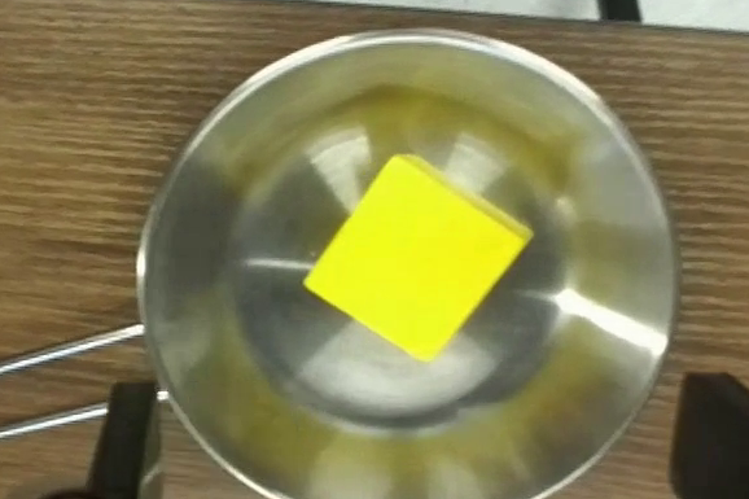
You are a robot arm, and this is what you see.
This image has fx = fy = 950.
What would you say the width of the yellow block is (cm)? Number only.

4.1

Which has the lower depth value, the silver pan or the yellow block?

yellow block

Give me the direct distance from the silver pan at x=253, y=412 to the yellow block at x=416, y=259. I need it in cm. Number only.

6.9

